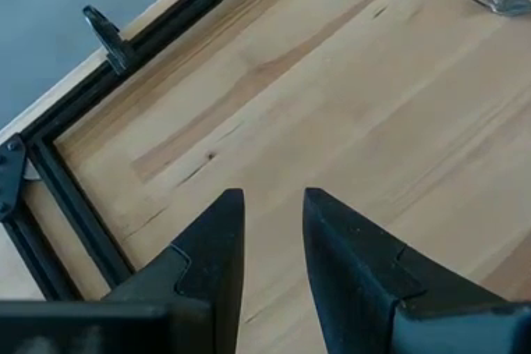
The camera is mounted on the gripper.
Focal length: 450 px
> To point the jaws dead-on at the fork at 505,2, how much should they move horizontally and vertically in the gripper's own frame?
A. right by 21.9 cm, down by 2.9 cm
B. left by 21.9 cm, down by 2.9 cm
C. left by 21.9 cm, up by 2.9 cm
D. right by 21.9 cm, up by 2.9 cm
D. right by 21.9 cm, up by 2.9 cm
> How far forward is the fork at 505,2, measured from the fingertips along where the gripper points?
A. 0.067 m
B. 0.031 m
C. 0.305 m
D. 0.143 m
C. 0.305 m
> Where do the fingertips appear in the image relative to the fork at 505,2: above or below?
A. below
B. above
A. below
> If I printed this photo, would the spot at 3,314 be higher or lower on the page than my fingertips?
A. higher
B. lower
B. lower
